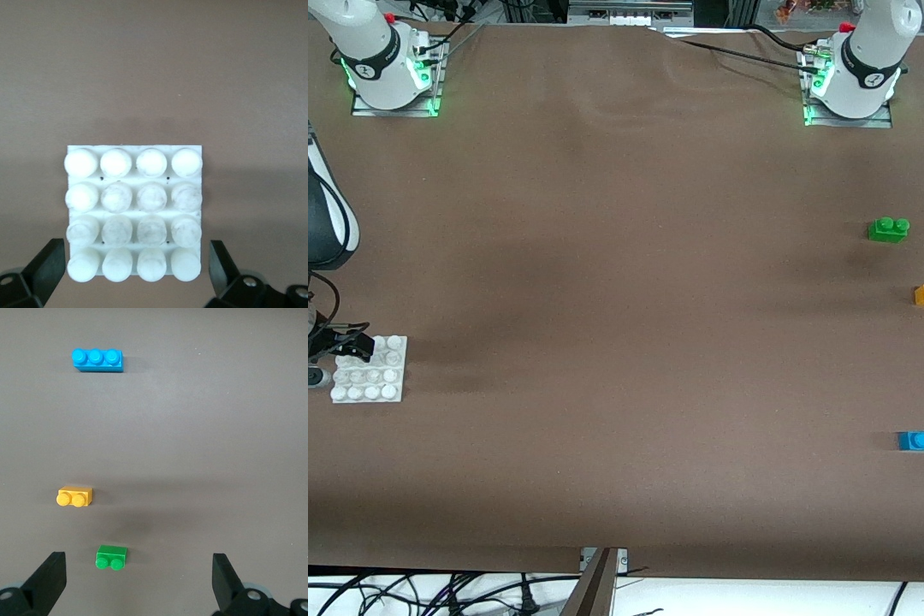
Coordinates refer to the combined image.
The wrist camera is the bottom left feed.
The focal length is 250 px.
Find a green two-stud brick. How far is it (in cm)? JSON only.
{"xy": [111, 557], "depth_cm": 54.2}
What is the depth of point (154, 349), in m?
0.52
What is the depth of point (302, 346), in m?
0.52
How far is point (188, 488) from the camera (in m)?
0.56
